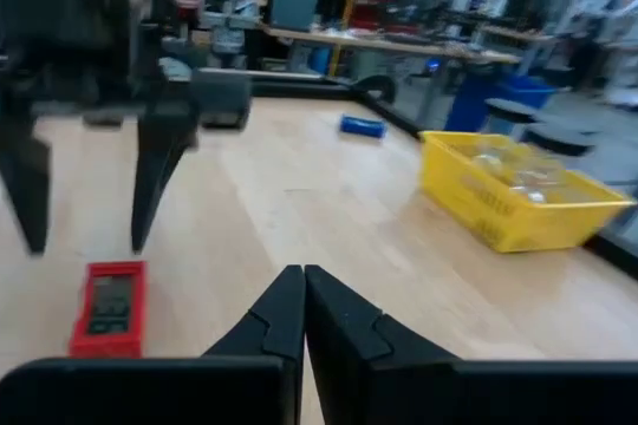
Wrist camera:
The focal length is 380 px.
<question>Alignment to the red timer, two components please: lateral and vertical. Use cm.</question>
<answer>9.3cm left, then 7.1cm down</answer>
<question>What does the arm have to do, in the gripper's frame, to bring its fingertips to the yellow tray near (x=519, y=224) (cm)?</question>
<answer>19.2cm right, then 6.2cm down, then 18.8cm forward</answer>
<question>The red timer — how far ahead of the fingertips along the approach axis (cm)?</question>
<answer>6.4cm</answer>
